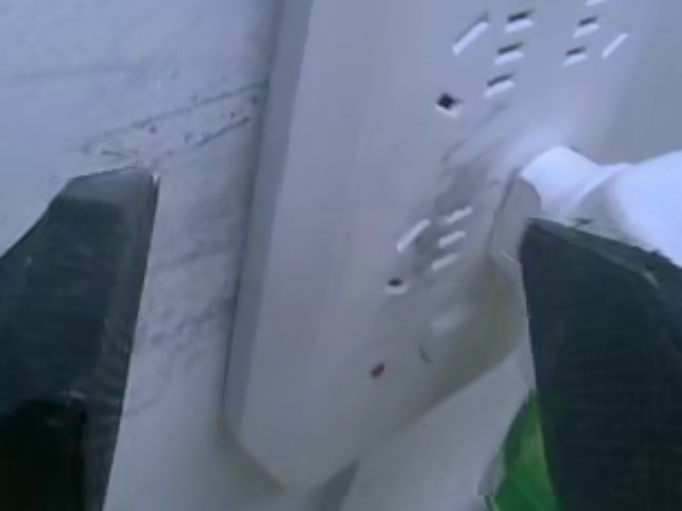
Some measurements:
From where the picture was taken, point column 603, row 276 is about 87 mm away.
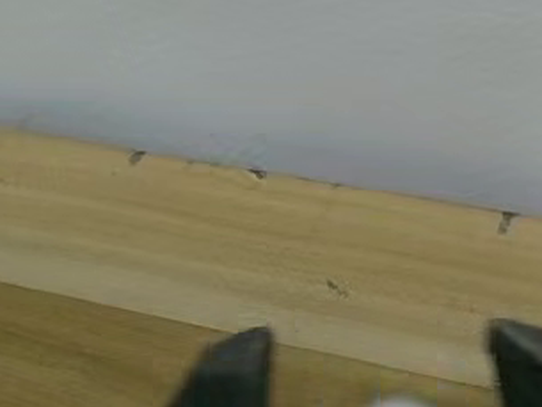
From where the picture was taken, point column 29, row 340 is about 151 mm away.
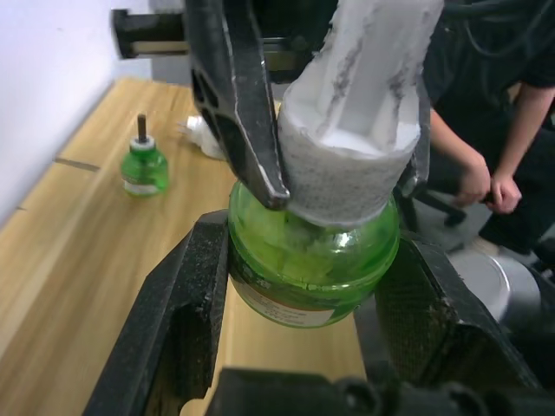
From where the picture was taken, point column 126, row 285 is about 274 mm away.
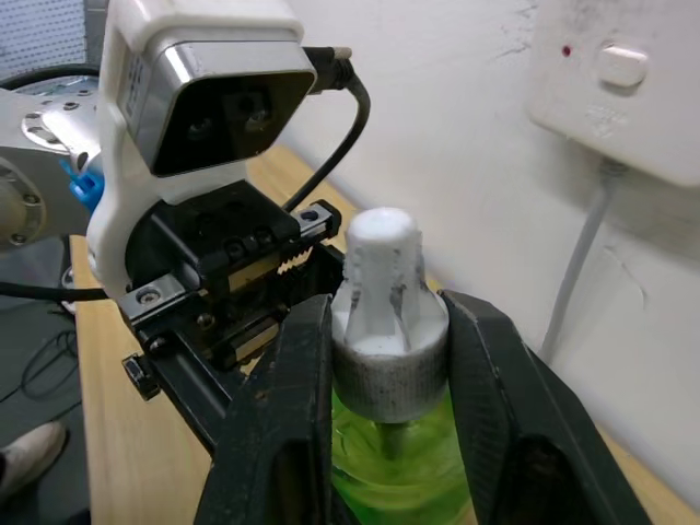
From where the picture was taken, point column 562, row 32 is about 202 mm away.
